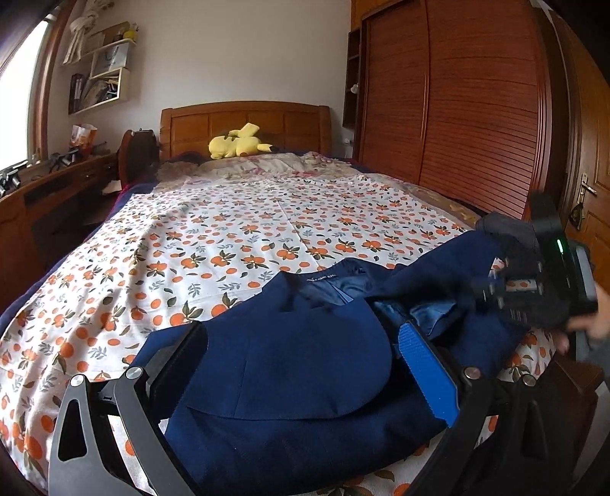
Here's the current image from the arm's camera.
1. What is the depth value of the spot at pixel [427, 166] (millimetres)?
The spot at pixel [427, 166] has a depth from the camera of 1104 mm.
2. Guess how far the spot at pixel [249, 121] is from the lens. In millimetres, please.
From the lens, the spot at pixel [249, 121] is about 1691 mm away.
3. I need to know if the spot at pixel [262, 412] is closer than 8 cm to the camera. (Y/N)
N
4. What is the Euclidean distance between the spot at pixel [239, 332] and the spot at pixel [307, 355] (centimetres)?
The direct distance between the spot at pixel [239, 332] and the spot at pixel [307, 355] works out to 8.0 cm.
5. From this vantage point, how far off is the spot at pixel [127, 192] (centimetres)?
In camera coordinates, the spot at pixel [127, 192] has a depth of 92.1 cm.
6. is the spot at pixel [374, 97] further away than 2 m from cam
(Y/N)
N
